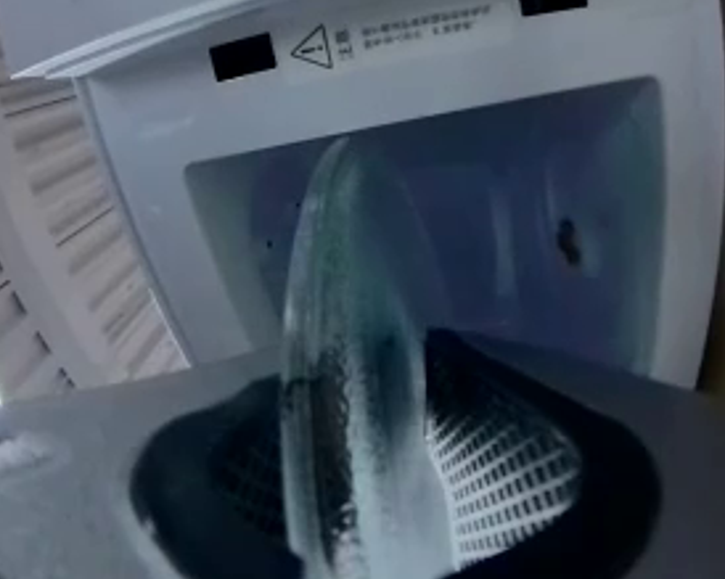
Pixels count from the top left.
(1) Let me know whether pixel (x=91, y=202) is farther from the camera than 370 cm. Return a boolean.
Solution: False
